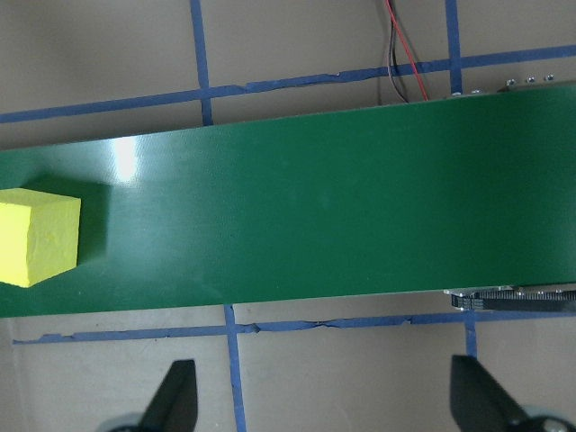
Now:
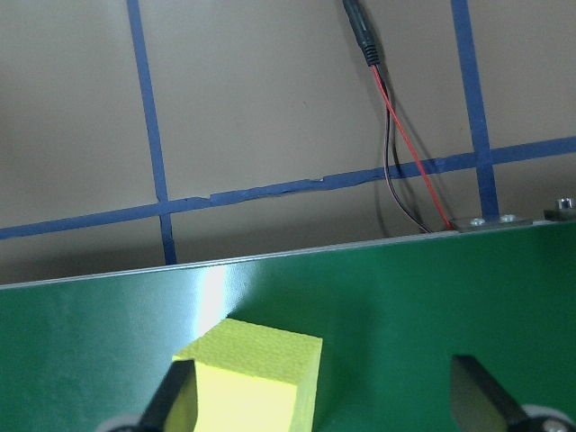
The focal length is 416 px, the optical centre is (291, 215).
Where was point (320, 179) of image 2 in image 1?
[337, 74]
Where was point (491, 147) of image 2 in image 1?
[461, 55]
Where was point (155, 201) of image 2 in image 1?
[197, 87]
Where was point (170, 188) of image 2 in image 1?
[211, 78]
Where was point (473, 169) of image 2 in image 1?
[448, 71]
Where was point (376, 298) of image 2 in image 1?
[388, 144]
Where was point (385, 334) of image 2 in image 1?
[393, 169]
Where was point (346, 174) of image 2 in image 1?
[357, 71]
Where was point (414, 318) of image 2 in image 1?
[413, 157]
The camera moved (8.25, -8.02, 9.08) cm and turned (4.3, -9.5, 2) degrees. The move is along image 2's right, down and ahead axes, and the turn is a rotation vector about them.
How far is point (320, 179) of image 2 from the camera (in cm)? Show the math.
Same point in image 1: (337, 74)
Lens distortion: small
With the camera's turn undone = (337, 74) rotated by (-4.3, 9.5, -2) degrees = (402, 101)
Disparity in x = 402 - 320 = 82 px
Pixels from centre = 402 - 291 = 111 px
Depth = (focal length * move right - pixels from centre * move ahead) / disparity = (416 * 8.25 - 111 * 9.08) / 82 = (3432 - 1007.88) / 82 = 2424.12 / 82 = 29.6 cm
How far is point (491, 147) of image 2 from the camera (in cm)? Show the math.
Same point in image 1: (461, 55)
Lens distortion: small
With the camera's turn undone = (461, 55) rotated by (-4.3, 9.5, -2) degrees = (536, 71)
Disparity in y = 71 - 147 = -76 px
Pixels from centre = 71 - 215 = -144 px
Depth = (focal length * move down - pixels from centre * move ahead) / disparity = (416 * (-8.02) - (-144) * 9.08) / (-76) = (-3336.32 - (-1307.52)) / (-76) = -2028.8 / (-76) = 26.7 cm
